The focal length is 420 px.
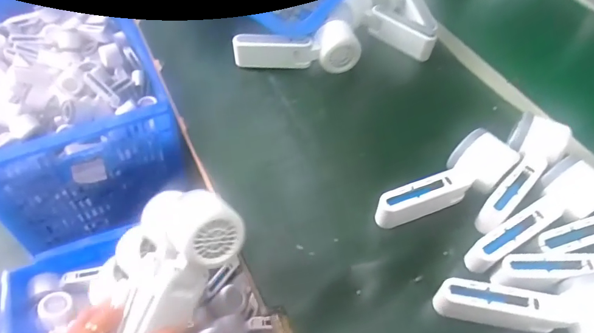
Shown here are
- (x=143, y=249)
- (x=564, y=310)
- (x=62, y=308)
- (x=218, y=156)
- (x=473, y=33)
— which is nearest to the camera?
(x=564, y=310)

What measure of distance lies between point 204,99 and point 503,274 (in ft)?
1.26

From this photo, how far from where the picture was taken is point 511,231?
395mm

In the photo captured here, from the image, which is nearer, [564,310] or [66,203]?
[564,310]

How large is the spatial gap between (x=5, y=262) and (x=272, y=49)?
974mm

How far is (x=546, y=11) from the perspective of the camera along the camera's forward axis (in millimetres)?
1192

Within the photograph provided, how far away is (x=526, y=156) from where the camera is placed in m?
0.45

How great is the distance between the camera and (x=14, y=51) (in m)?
1.09

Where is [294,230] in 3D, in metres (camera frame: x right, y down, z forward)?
(-0.002, 0.065, 0.432)

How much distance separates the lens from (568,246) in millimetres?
393

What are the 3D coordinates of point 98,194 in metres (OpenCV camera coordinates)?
(-0.500, 0.071, 1.070)

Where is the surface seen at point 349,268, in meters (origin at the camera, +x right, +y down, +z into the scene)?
(0.051, 0.098, 0.407)

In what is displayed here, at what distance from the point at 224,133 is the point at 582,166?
385mm

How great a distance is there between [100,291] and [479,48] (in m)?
1.41

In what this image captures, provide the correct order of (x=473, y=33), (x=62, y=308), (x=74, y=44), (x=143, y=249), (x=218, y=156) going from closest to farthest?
(x=143, y=249)
(x=218, y=156)
(x=62, y=308)
(x=74, y=44)
(x=473, y=33)

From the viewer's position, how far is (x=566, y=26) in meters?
1.16

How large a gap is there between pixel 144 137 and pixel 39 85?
0.27 metres

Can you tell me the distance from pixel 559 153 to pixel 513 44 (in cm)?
104.7

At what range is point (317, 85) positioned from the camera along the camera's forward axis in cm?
55.9

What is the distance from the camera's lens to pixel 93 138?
0.99 metres

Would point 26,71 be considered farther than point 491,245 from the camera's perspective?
Yes

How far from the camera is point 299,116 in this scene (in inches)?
20.90

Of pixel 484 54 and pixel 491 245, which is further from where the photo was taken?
pixel 484 54
